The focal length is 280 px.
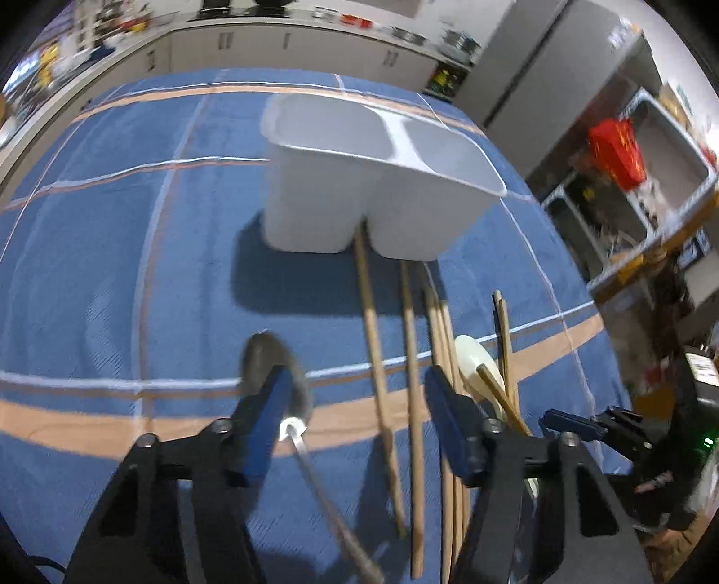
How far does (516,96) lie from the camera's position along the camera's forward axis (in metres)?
1.044

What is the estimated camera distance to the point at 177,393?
0.407 feet

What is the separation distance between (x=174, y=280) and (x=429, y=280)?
0.189 meters

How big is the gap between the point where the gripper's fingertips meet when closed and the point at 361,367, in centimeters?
3.8

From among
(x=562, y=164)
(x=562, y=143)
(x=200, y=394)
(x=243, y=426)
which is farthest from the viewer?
(x=562, y=164)

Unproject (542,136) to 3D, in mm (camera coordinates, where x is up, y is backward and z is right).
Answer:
(832, -990, 936)

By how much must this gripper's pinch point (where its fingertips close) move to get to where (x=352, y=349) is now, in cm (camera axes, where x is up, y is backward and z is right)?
(0.3, -4.1, -0.4)

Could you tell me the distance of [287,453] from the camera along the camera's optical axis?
131mm

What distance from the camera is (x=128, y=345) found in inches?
4.84

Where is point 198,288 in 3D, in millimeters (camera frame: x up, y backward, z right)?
(7, -156, -102)

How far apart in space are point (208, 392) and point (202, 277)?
0.074 m

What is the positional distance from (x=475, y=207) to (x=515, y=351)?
5.24 inches

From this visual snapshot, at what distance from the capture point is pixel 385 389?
0.165 metres

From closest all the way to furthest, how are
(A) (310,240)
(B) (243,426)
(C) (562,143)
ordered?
(B) (243,426), (A) (310,240), (C) (562,143)

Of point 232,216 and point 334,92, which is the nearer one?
point 232,216

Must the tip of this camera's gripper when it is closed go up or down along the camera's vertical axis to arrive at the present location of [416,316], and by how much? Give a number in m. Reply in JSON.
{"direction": "up", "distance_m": 0.022}

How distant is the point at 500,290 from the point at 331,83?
431mm

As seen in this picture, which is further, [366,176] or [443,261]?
[443,261]

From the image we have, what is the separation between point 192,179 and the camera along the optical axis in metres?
0.192

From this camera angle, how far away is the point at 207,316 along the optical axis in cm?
15.0

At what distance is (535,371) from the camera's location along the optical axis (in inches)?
8.34

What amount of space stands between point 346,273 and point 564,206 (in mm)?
1772

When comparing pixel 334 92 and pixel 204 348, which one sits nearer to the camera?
pixel 204 348

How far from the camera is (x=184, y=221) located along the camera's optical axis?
172 millimetres

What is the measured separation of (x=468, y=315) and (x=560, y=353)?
0.135 m

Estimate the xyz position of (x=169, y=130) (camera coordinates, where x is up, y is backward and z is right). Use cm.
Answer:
(19.2, -21.3, -21.3)

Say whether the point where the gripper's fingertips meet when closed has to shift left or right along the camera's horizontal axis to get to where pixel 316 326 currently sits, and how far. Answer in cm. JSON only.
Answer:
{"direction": "left", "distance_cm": 2.6}
